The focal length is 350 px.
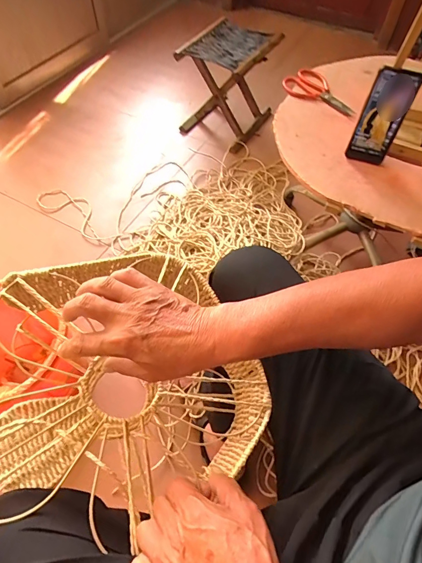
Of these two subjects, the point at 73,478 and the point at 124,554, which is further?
the point at 73,478

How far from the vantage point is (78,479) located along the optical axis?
1.455 ft

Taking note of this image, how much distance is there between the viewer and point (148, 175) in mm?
1215

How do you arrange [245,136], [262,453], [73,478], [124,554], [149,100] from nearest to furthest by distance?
[124,554], [73,478], [262,453], [245,136], [149,100]

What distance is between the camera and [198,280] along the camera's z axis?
1.631 ft

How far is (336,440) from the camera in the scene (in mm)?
390

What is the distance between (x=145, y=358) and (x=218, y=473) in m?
0.159

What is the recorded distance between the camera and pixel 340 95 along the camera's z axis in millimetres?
810

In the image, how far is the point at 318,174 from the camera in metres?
0.670

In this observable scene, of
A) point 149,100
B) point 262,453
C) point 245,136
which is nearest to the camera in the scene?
point 262,453

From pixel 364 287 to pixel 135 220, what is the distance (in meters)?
0.840

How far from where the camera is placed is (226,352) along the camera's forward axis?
1.131 feet

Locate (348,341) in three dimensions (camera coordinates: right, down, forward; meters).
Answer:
(0.141, 0.062, 0.354)

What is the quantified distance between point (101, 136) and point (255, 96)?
588 millimetres

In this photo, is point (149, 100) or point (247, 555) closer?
point (247, 555)

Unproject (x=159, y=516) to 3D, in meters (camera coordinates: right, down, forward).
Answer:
(-0.051, 0.230, 0.339)

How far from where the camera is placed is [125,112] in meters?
1.371

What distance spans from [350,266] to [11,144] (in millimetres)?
1247

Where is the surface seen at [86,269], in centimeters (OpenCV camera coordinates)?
(-16.7, -1.6, 46.2)

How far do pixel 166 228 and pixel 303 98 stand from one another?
489mm

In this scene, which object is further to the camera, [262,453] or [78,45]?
[78,45]

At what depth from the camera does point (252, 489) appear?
2.366ft

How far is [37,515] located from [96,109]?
134.8cm
